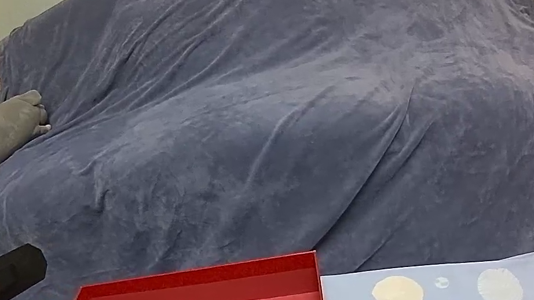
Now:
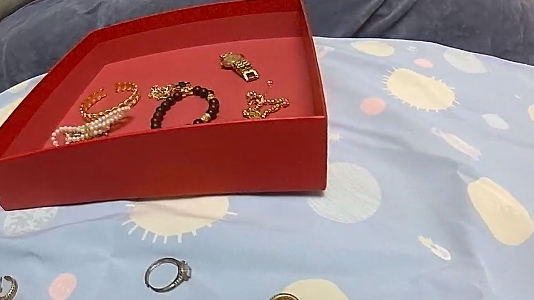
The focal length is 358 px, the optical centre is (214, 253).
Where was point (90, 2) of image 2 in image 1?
[85, 159]
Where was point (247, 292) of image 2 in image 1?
out of view
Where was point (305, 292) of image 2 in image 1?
out of view
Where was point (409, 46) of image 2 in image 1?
[439, 278]
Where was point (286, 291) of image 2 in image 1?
out of view
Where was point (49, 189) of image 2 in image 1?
out of view
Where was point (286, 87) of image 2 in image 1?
out of view
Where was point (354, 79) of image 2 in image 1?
out of view
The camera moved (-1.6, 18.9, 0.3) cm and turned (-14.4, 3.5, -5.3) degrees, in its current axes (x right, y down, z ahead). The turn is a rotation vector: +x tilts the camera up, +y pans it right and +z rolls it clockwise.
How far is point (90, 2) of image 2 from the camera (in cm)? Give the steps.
Match in image 1: (85, 159)
Lens distortion: too large to triangulate
Estimated depth ≈ 71.1 cm
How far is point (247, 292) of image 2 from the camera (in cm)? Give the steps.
Match in image 1: out of view, so can't triangulate
Estimated depth ≈ 16.8 cm
